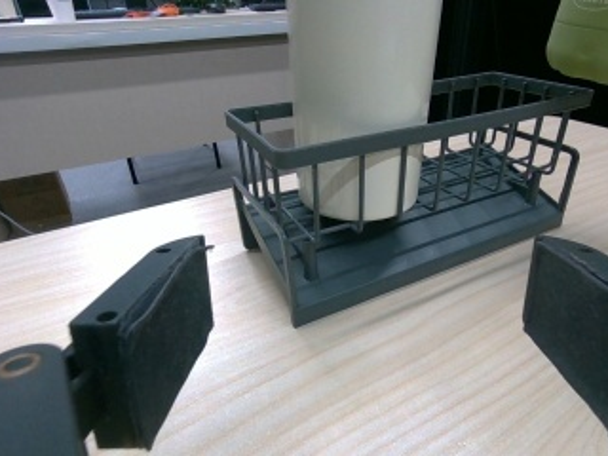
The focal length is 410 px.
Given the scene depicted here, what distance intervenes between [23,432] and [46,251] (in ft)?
1.069

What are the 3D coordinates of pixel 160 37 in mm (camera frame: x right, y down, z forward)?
(-432, -579, 1280)

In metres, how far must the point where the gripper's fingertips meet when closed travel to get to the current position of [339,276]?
0.138

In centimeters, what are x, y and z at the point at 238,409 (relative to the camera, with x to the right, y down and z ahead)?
(-3.0, 8.4, 19.3)

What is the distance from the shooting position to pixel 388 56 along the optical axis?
19.5 cm

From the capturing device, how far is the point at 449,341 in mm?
220

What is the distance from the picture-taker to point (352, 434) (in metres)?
0.178

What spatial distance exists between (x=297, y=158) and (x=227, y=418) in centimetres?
12.3

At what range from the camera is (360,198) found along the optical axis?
0.225m

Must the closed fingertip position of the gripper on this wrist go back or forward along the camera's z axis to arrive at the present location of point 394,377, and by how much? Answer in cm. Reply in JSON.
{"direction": "forward", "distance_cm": 9.0}

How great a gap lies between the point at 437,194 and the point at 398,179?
1.46 inches

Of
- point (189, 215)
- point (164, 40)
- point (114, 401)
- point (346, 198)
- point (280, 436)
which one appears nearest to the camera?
point (114, 401)

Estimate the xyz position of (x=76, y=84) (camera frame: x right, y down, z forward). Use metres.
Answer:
(-0.671, -0.426, 1.270)

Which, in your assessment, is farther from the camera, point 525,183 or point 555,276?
point 525,183

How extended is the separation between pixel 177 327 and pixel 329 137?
15.6 centimetres

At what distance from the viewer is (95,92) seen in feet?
4.262

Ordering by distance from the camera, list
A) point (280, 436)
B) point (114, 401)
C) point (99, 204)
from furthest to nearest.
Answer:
1. point (99, 204)
2. point (280, 436)
3. point (114, 401)

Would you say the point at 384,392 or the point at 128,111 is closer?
the point at 384,392

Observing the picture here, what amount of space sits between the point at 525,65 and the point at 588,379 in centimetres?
133.5

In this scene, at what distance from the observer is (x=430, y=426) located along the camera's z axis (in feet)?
0.582

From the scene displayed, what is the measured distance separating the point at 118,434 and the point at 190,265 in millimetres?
34

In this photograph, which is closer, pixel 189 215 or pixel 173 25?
pixel 189 215

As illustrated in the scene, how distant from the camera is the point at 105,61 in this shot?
1.272 m

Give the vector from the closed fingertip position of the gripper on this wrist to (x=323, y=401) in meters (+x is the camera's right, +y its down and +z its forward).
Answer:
(-0.008, 0.074, 0.080)

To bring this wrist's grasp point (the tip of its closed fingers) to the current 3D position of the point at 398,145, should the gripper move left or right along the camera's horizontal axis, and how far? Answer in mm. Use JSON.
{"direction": "right", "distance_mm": 31}

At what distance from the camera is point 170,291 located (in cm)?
8.1

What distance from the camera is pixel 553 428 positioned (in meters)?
0.171
